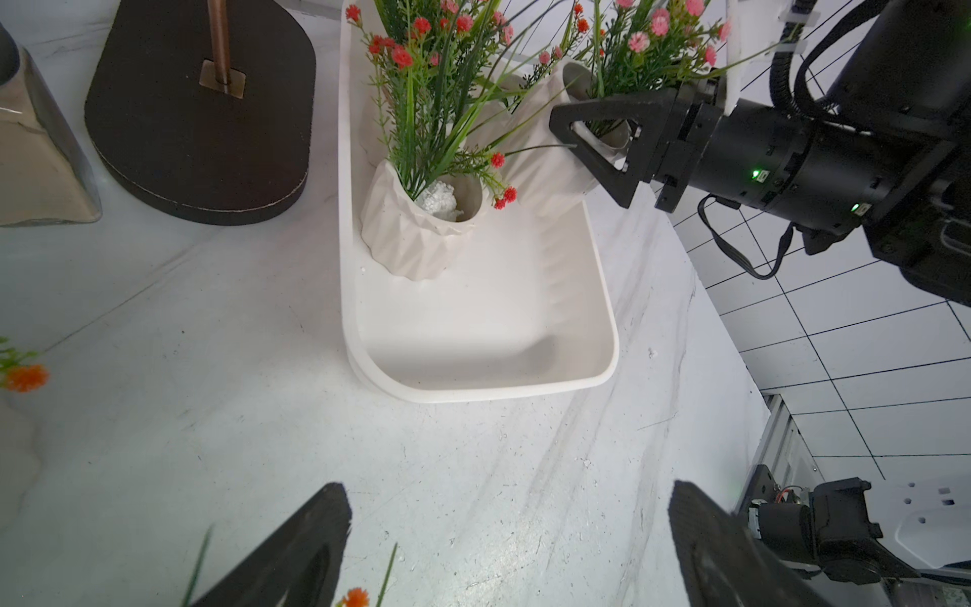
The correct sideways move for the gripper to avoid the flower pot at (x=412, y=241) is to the right.
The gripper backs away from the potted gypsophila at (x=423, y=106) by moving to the right.
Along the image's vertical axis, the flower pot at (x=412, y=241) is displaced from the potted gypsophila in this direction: down.
